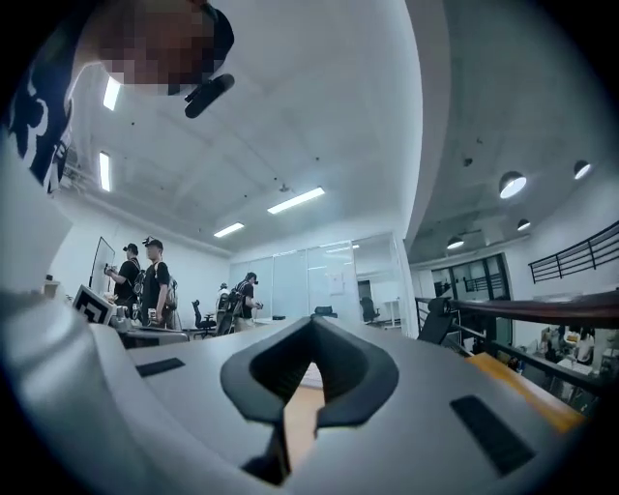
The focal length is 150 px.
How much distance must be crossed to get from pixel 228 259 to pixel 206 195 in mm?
2726

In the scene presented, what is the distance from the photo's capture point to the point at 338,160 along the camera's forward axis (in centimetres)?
290.7

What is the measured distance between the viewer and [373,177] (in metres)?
3.242

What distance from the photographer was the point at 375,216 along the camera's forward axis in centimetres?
327.9

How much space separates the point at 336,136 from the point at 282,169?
1.379 meters

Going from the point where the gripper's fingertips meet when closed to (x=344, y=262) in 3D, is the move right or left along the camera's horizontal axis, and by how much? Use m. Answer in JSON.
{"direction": "right", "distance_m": 0.786}

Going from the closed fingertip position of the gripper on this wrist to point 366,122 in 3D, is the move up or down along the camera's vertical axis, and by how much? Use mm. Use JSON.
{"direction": "up", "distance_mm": 2278}

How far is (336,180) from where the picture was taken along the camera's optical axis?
3.399 m

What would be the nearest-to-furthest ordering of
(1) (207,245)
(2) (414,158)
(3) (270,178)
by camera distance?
(2) (414,158), (3) (270,178), (1) (207,245)

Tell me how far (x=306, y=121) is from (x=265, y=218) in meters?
3.274

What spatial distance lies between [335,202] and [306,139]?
73.67 inches

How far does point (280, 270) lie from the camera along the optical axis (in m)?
4.141

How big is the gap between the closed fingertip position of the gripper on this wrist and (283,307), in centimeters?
402.0

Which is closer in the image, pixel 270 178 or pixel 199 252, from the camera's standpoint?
pixel 270 178

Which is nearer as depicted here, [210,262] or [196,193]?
[196,193]

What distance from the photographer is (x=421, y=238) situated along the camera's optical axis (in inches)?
205.28

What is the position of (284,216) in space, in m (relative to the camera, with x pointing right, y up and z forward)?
(-0.839, 0.952, 4.583)

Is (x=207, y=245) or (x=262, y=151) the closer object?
(x=262, y=151)

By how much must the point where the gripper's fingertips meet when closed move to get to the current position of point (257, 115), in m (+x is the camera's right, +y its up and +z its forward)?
(-0.919, 2.322, 1.854)

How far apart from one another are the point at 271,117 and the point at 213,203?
3258 millimetres

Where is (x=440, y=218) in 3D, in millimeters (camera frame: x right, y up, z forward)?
(4829, 1001, 4364)

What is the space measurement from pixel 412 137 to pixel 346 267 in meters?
2.703

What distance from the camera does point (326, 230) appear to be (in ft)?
12.589

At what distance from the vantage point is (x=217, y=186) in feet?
11.171

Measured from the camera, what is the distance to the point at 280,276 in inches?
160.49

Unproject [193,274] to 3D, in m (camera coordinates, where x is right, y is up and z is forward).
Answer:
(-4.079, -0.989, 4.256)

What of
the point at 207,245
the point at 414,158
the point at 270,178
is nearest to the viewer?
the point at 414,158
